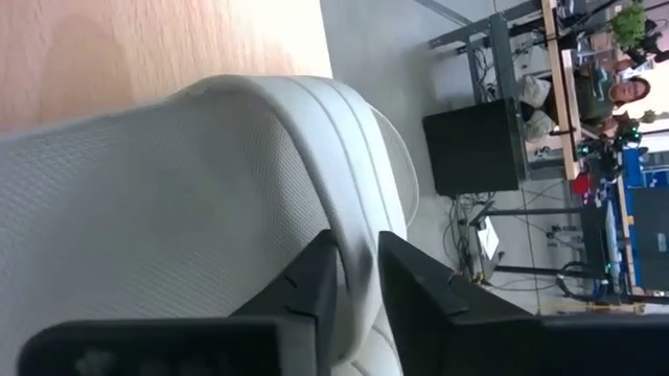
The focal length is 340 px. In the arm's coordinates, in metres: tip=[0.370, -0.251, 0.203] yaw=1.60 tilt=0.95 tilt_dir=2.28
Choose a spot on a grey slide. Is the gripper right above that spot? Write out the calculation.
Grey slide: pixel (360, 225)
Where the gripper would land: (293, 243)
Offset right in the picture ≈ -0.007 m, after correcting for the viewing angle (in raw pixels, the point is right of the landing spot)
Offset up in the picture ≈ 0.005 m
Picture right, in the arm's axes = (cos(yaw), sin(yaw)) = (cos(1.60), sin(1.60)) = (-0.029, 1.000)
Picture up, in the arm's axes = (-sin(yaw), cos(yaw)) = (-1.000, -0.029)
Move = offset right × picture right + offset up × picture up = -0.007 × (-0.029, 1.000) + 0.005 × (-1.000, -0.029) = (-0.005, -0.007) m
New position = tip + move = (0.370, -0.251) + (-0.005, -0.007) = (0.365, -0.258) m
Length of the move = √((-0.005)² + (-0.007)²) = 0.009 m
Lined up (within 0.02 m)? 0.009 < 0.02, so yes
